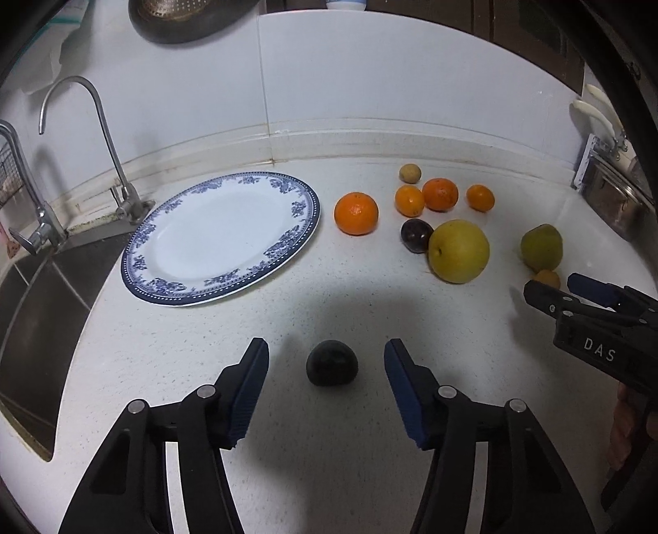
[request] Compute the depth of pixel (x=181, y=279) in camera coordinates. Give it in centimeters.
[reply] Approximately 19.2 centimeters
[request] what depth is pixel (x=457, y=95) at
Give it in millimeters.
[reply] Approximately 289 millimeters
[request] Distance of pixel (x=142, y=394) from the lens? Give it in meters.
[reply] Approximately 0.125 meters
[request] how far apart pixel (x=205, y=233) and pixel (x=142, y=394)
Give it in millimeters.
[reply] Approximately 167 millimeters
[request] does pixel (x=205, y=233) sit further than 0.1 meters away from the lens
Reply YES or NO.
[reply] YES
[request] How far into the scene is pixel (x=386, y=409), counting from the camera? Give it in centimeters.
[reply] Approximately 12.5 centimeters
